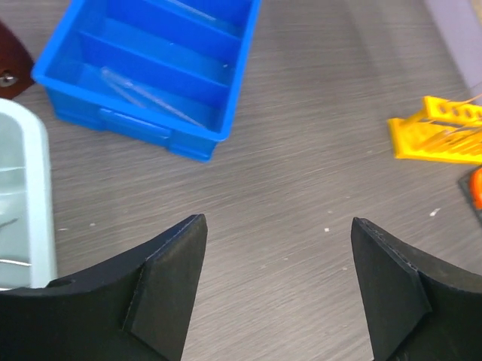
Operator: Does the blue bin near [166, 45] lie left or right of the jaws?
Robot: Left
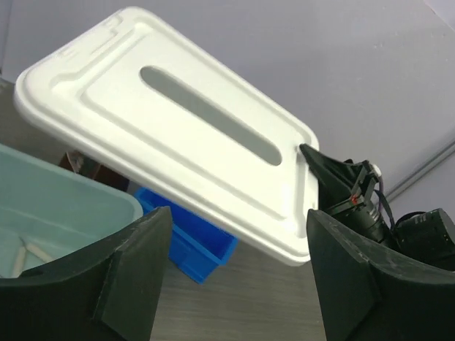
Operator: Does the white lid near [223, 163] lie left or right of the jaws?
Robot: Left
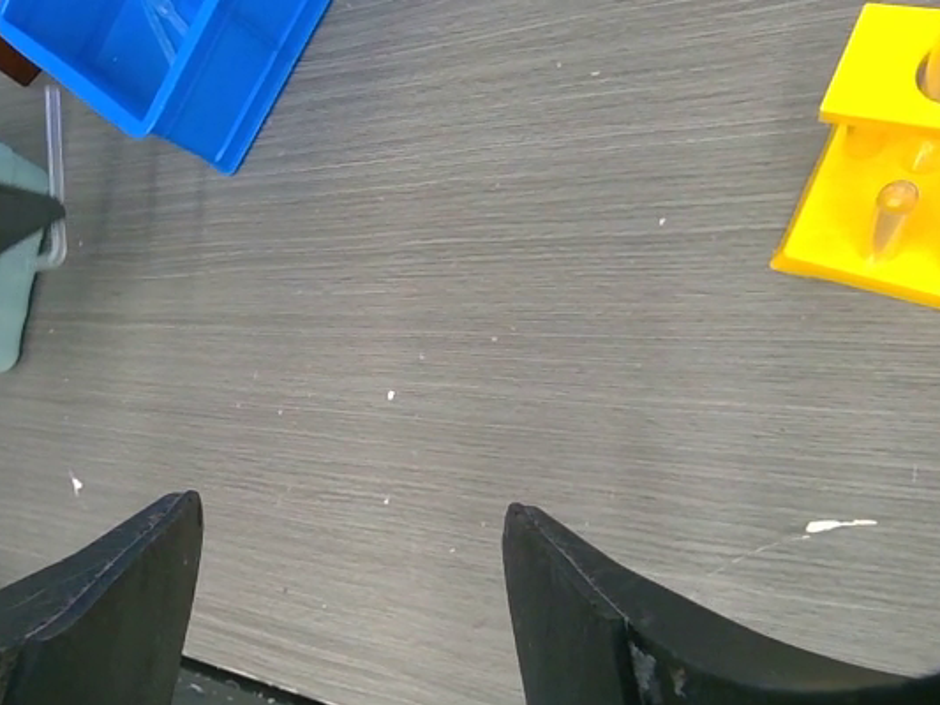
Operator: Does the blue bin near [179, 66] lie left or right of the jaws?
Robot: Left
